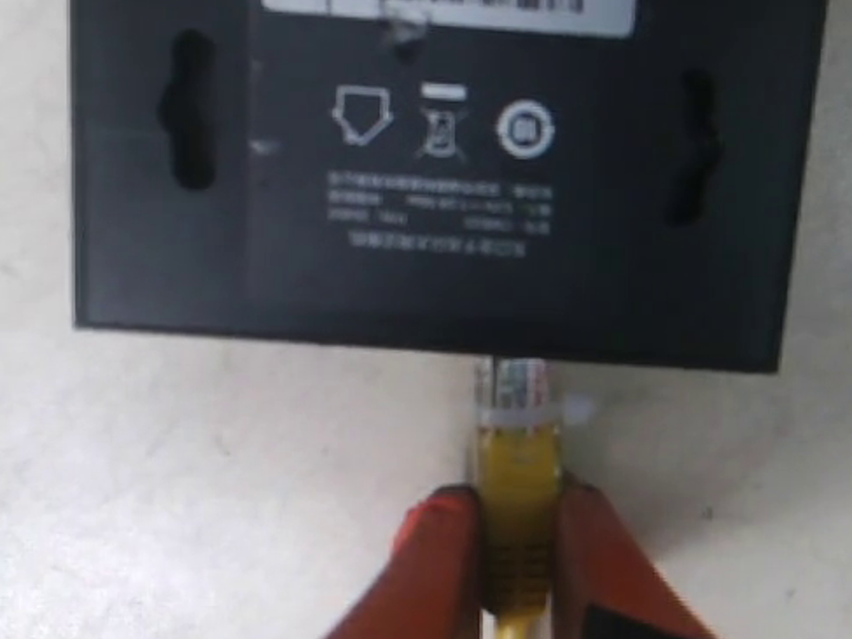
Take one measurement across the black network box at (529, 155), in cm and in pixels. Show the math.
Physical span ~ 8.1 cm
Endpoints: (72, 155), (805, 155)
Span in pixels = 805 - 72 = 733 px
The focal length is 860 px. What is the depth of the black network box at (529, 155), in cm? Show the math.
Distance = focal length * physical span / span in pixels = 860 * 8.1 / 733 = 9.5 cm
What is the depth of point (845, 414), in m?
0.130
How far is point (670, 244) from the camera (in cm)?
9.8
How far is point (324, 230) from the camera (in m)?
0.096
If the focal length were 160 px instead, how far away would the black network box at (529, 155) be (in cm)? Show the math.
Distance = focal length * physical span / span in pixels = 160 * 8.1 / 733 = 1.8 cm
